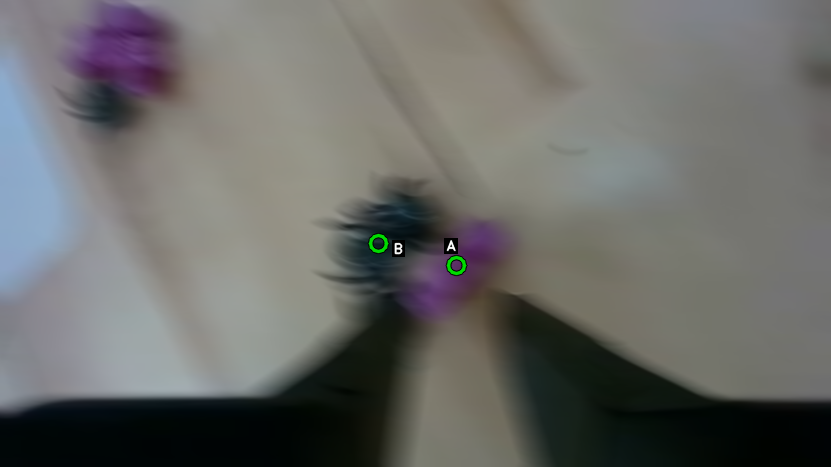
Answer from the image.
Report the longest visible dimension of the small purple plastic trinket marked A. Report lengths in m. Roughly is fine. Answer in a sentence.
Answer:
At full length, the small purple plastic trinket marked A measures close to 0.04 meters.
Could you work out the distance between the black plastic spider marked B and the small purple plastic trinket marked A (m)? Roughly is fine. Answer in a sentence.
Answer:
Between the black plastic spider marked B and the small purple plastic trinket marked A, the distance is 0.03 meters.
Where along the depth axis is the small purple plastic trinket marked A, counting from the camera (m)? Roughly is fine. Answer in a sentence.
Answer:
From the lens, the small purple plastic trinket marked A is about 0.12 meters away.
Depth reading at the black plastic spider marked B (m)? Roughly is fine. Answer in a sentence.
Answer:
The z-distance from the camera to the black plastic spider marked B is 0.14 meters.
